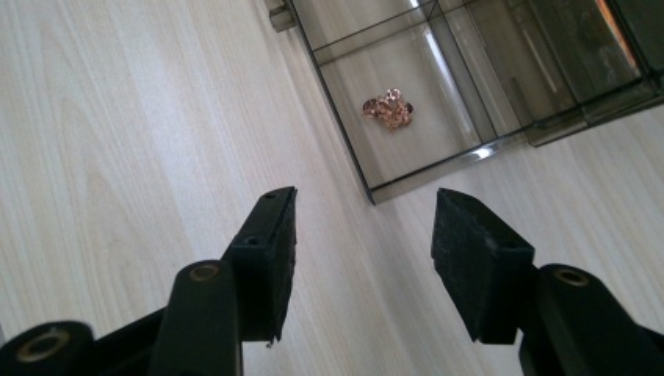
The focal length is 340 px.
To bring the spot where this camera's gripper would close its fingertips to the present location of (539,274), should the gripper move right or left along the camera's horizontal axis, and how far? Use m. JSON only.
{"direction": "right", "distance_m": 0.031}

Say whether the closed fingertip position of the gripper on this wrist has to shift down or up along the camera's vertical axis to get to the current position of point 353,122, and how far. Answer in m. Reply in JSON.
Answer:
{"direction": "up", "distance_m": 0.041}

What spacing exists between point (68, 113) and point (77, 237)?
67mm

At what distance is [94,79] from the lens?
18.3 centimetres

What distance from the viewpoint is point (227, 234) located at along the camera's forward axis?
0.18 metres

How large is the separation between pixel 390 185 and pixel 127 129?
143 mm

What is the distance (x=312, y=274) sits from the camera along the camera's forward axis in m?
0.17

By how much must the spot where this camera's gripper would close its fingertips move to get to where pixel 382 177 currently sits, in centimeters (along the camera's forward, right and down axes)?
(6.4, 1.8, -1.2)

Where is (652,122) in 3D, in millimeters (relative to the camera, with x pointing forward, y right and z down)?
(175, 166, -34)

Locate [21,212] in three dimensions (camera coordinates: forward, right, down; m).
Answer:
(0.179, -0.164, 0.013)

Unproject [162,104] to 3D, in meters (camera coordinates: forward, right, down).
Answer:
(0.182, -0.091, -0.045)

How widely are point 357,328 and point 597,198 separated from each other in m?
0.14

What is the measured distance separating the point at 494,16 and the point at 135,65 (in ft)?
0.64

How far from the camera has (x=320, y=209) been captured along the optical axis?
0.579ft

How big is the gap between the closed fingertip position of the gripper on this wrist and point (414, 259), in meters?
0.08

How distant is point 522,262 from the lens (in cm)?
6.6

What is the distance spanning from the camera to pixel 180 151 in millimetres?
180

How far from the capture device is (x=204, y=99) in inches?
7.15

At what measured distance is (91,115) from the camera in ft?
0.60

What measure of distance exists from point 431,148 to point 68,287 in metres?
0.20

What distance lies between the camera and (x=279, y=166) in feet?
0.58

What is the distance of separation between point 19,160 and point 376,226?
0.634 ft
